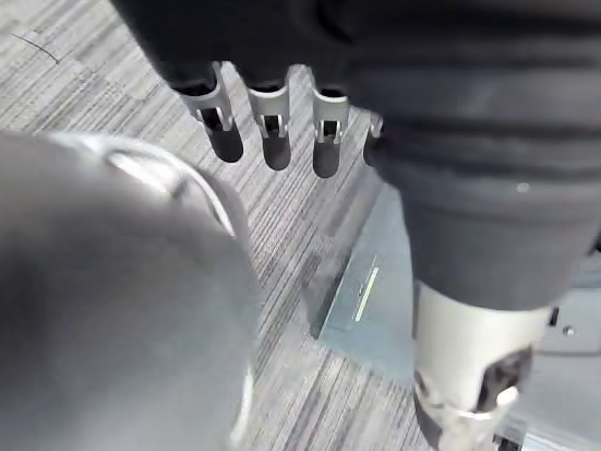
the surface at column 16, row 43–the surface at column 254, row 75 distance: 0.67 m
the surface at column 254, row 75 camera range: 0.12 m
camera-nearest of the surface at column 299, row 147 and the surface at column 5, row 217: the surface at column 5, row 217
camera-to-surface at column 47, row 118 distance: 0.56 m
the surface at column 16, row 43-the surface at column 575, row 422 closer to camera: the surface at column 575, row 422
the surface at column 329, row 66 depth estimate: 0.07 m
